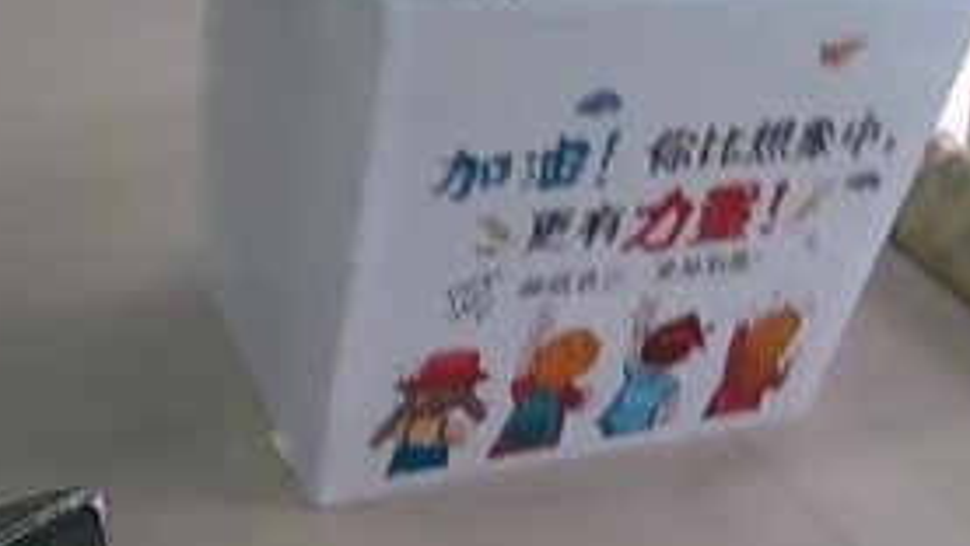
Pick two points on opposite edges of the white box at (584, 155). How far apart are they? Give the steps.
True span ≈ 18.4 cm
Edges: (208, 138), (915, 171)
Apparent span = √((915 - 208)² + (171 - 138)²) = 708 px
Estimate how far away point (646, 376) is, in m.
0.355
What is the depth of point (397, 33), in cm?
27.2
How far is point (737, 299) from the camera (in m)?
0.349
